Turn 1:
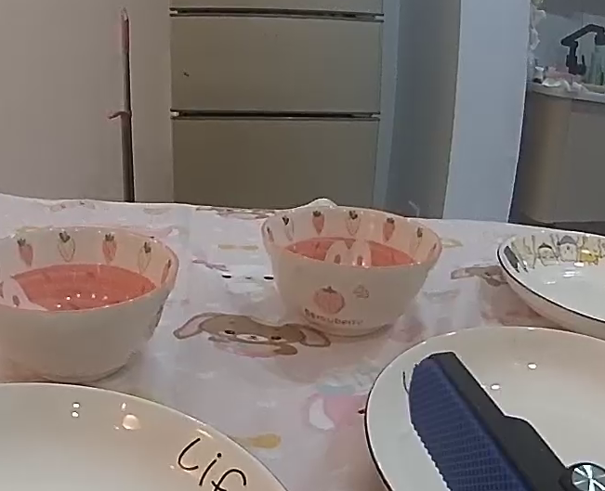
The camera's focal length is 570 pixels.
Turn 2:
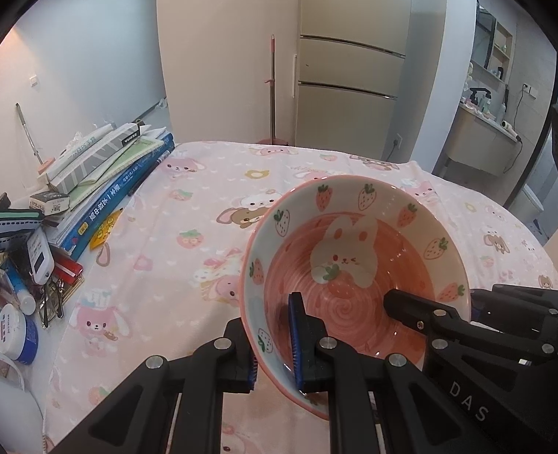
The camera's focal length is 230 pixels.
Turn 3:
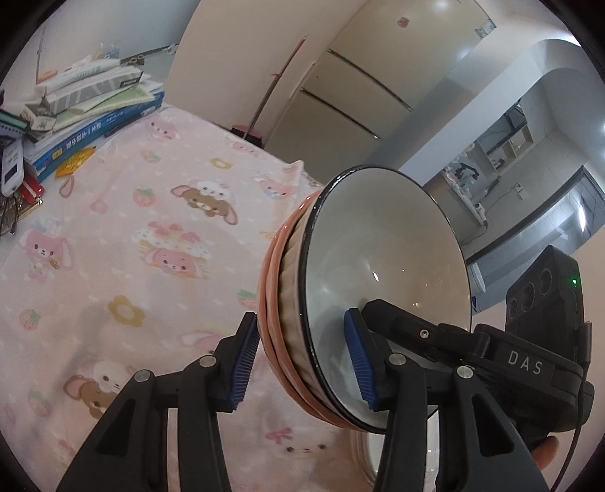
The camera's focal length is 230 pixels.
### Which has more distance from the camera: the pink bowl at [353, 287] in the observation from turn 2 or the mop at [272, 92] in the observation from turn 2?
The mop

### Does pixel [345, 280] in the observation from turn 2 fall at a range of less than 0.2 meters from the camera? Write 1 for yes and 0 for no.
1

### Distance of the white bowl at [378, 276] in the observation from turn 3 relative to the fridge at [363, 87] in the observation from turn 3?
Approximately 1.11 meters

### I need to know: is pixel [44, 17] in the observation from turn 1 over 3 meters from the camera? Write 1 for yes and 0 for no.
0

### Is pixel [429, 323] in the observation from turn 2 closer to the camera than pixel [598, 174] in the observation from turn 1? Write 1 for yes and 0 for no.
1

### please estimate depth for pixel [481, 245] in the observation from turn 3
Approximately 1.70 meters

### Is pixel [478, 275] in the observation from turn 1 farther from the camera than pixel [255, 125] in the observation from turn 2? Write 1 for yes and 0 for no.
0

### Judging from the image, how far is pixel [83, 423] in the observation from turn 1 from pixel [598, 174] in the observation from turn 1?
Approximately 1.84 meters

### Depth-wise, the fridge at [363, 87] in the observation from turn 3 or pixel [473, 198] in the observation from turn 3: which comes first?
The fridge at [363, 87] in the observation from turn 3

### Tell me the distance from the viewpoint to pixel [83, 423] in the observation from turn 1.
Approximately 0.23 meters

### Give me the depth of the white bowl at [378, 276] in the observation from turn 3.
Approximately 0.14 meters

